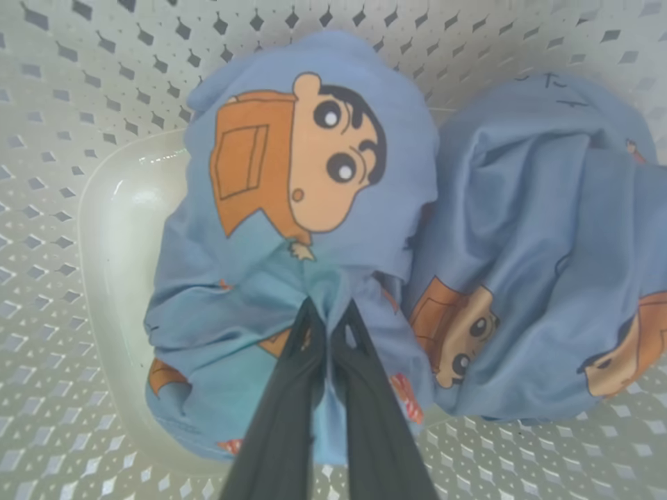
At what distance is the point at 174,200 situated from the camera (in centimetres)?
16.9

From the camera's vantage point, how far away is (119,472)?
148mm

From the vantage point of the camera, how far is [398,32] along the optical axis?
107 mm

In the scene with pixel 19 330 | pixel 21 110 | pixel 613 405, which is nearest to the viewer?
pixel 21 110

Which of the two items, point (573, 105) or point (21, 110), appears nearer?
point (21, 110)

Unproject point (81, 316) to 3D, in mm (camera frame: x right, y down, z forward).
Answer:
(-105, 28, 144)

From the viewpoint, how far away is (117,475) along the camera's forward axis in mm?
146

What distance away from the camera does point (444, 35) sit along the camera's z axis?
0.110 m

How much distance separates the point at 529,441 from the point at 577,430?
0.023 metres

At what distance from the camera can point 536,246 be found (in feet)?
0.362

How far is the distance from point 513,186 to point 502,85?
5.0 centimetres

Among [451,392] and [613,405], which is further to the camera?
[613,405]

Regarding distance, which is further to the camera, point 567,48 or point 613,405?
point 613,405

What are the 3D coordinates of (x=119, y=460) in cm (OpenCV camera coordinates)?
(-9.2, 9.1, 14.9)

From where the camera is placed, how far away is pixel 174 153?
153 mm

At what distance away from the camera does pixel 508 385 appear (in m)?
0.119

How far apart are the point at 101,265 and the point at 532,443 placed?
0.224m

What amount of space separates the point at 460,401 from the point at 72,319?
155 mm

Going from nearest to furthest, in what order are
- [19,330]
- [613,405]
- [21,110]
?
[21,110] < [19,330] < [613,405]

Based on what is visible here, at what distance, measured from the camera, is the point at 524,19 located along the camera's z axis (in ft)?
0.341

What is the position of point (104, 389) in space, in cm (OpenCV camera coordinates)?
(-9.9, 6.1, 15.0)

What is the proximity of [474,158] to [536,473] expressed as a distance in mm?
150

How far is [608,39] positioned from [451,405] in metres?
0.141
